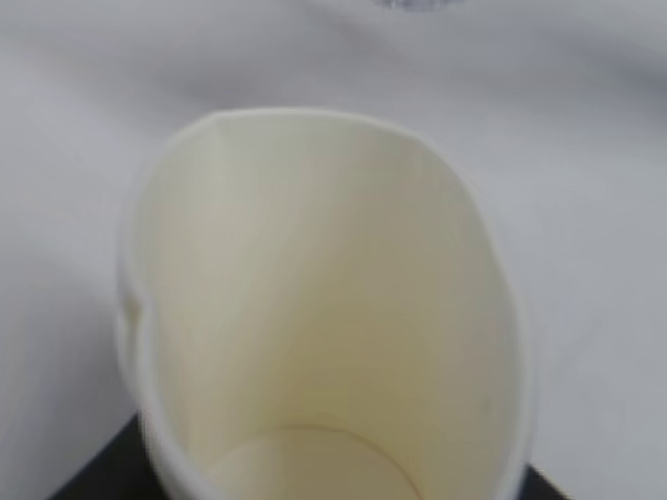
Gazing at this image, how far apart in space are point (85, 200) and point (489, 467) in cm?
19.4

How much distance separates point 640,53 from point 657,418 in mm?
244

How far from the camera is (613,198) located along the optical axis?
0.992ft

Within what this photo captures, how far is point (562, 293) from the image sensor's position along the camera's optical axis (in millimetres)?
257

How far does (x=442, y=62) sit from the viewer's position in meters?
0.358

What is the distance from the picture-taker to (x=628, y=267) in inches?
10.75

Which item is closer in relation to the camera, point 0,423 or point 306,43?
point 0,423

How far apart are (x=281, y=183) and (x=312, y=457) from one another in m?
0.076

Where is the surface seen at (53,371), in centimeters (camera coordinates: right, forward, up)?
(-8.0, 20.0, -3.5)

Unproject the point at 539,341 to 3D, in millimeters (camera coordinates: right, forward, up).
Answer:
(68, 239, -30)

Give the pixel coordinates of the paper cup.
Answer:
(324, 358)

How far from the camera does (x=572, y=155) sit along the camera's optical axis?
0.319m

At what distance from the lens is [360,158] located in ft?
0.418

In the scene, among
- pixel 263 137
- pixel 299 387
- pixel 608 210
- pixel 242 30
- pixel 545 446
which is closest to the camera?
pixel 263 137

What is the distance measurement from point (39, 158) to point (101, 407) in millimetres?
111

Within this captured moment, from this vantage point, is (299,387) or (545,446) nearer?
(299,387)

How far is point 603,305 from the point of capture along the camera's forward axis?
257mm

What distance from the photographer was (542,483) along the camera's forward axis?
9.4 cm
